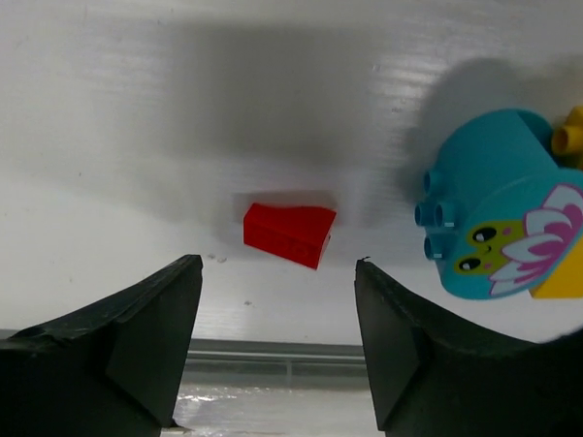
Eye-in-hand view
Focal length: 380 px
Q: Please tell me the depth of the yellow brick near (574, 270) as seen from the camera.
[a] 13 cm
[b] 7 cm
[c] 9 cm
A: a
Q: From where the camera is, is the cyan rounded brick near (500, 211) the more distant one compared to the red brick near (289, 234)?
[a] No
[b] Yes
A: a
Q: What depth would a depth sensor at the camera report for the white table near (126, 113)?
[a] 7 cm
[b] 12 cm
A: b
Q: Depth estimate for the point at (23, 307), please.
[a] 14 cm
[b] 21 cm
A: b
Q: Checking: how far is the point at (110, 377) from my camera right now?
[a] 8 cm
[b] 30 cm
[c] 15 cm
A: a
